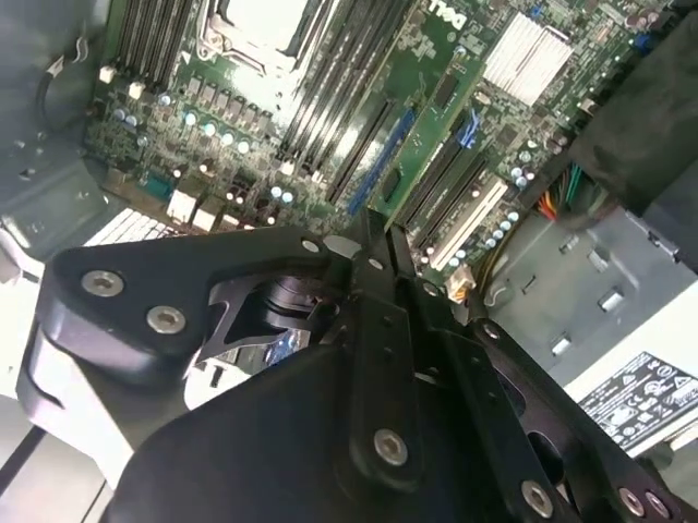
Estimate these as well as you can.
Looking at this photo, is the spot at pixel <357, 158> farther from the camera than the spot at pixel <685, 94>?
Yes.
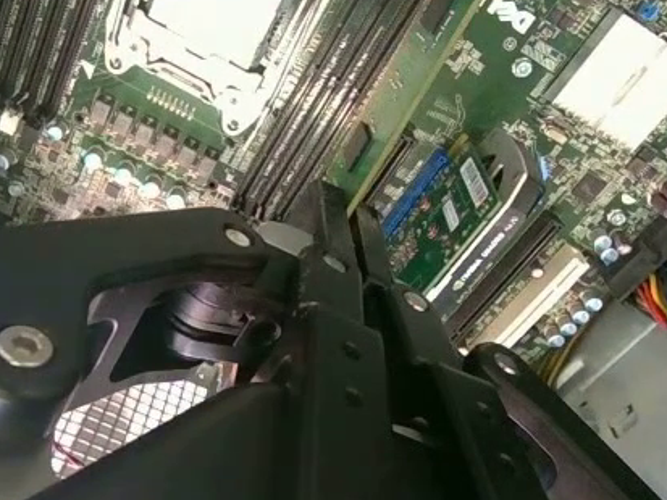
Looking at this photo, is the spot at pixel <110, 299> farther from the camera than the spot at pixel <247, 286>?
No.
